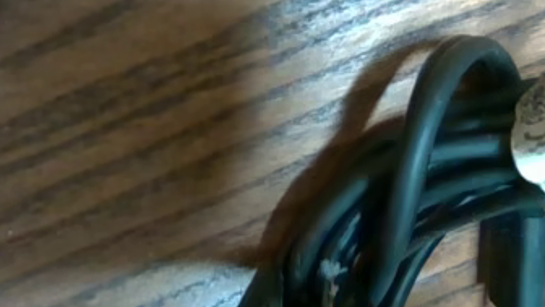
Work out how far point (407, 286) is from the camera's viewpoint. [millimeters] 107mm
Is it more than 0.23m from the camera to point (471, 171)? Nope
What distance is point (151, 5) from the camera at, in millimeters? 90mm
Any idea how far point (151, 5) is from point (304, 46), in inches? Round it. 1in
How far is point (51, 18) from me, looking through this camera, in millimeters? 89mm
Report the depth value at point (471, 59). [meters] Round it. 0.09m
